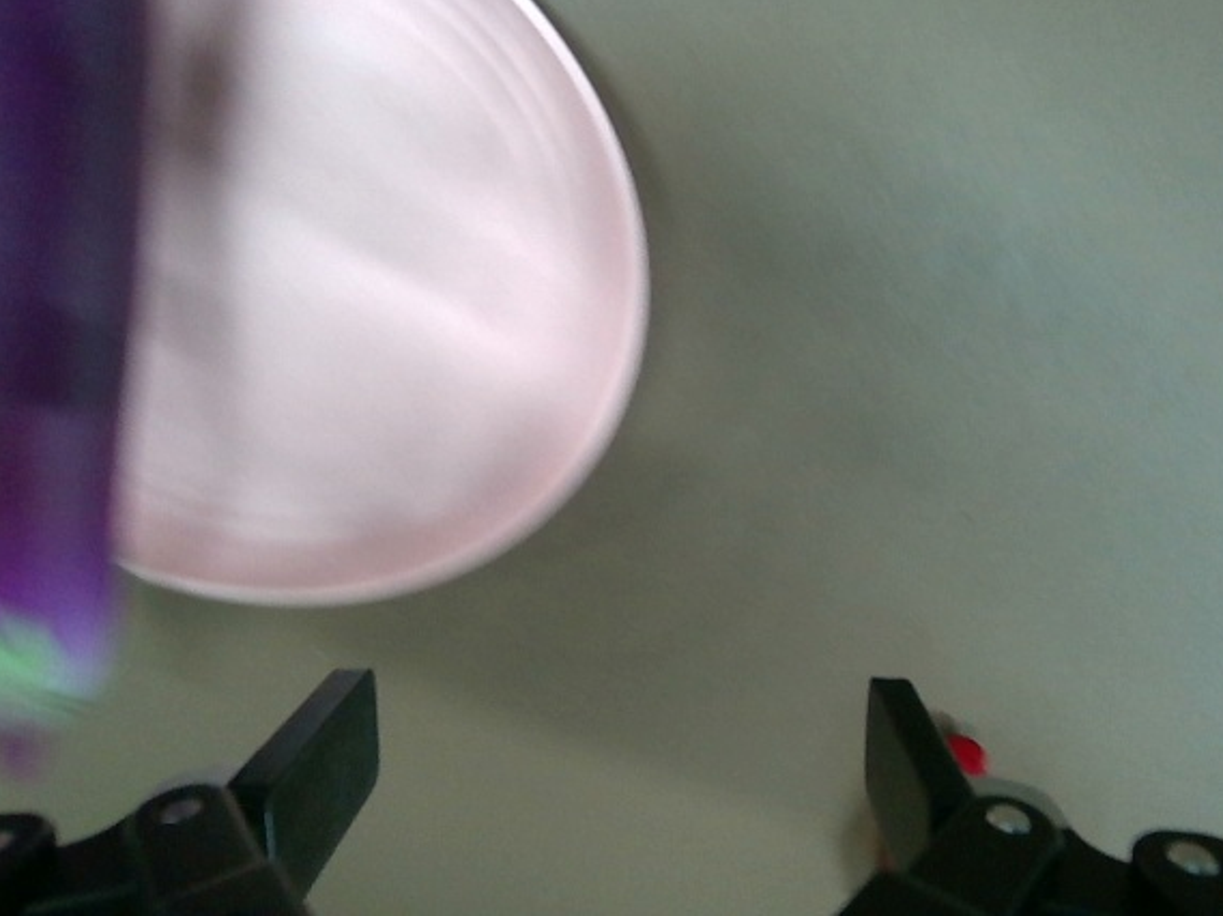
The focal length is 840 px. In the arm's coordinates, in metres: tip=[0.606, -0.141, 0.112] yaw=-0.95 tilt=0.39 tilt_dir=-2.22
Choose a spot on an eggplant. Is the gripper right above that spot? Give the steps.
Eggplant: at (63, 3)
Spot straight below the gripper: (597, 445)
Offset right in the picture ≈ -0.109 m
Offset up in the picture ≈ 0.130 m
Picture right, in the arm's axes = (cos(yaw), sin(yaw)) = (cos(-0.95), sin(-0.95)) = (0.582, -0.813)
Picture up, in the arm's axes = (-sin(yaw), cos(yaw)) = (0.813, 0.582)
Move = offset right × picture right + offset up × picture up = -0.109 × (0.582, -0.813) + 0.130 × (0.813, 0.582) = (0.042, 0.164) m
New position = tip + move = (0.606, -0.141) + (0.042, 0.164) = (0.648, 0.023) m
Distance to move = √(0.042² + 0.164²) = 0.169 m
Lined up (within 0.02 m)? 0.169 ≥ 0.02, so no
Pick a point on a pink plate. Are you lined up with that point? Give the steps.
Pink plate: at (390, 340)
Spot straight below the gripper: (597, 445)
Offset right in the picture ≈ -0.057 m
Offset up in the picture ≈ 0.042 m
Picture right, in the arm's axes = (cos(yaw), sin(yaw)) = (cos(-0.95), sin(-0.95)) = (0.582, -0.813)
Picture up, in the arm's axes = (-sin(yaw), cos(yaw)) = (0.813, 0.582)
Move = offset right × picture right + offset up × picture up = -0.057 × (0.582, -0.813) + 0.042 × (0.813, 0.582) = (0.001, 0.071) m
New position = tip + move = (0.606, -0.141) + (0.001, 0.071) = (0.607, -0.070) m
Distance to move = √(0.001² + 0.071²) = 0.071 m
Lined up (within 0.02 m)? 0.071 ≥ 0.02, so no
